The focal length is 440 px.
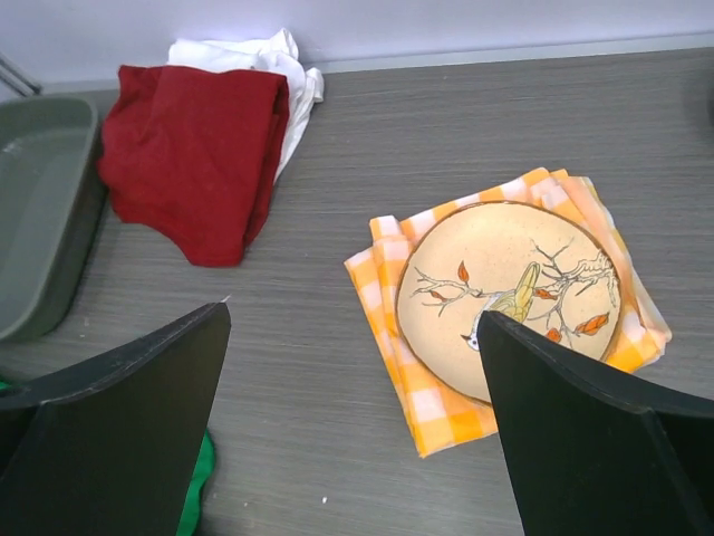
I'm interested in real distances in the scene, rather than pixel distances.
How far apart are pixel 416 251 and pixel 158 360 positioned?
13.97 inches

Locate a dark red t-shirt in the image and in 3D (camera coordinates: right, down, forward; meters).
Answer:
(195, 158), at (-0.189, -0.127, 0.506)

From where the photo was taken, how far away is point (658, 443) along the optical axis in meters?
0.06

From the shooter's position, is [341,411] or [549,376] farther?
[341,411]

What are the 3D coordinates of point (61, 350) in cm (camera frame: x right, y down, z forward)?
(-36.6, 10.2, 53.4)

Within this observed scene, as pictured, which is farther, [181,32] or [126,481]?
[181,32]

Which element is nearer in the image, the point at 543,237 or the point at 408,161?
the point at 543,237

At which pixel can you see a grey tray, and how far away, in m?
[32,213], 0.623 m

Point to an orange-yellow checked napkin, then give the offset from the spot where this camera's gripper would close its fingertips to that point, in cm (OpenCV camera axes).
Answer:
[430,380], offset (6.7, 8.3, 24.4)

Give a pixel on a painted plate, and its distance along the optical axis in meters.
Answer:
(509, 296), 0.414 meters

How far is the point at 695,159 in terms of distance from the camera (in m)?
0.44

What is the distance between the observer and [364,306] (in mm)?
453

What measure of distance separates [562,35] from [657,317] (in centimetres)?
35.5

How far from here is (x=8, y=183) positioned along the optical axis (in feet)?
2.16

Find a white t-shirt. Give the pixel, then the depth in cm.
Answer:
(262,58), 54.9 cm

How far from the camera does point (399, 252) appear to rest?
1.443ft

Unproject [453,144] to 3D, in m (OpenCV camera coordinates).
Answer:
(0.110, -0.143, 0.507)

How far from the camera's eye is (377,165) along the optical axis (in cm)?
52.1

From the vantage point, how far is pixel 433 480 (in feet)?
1.29

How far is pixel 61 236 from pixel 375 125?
0.40 metres

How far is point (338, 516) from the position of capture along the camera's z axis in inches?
15.76

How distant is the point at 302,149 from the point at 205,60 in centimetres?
18.4
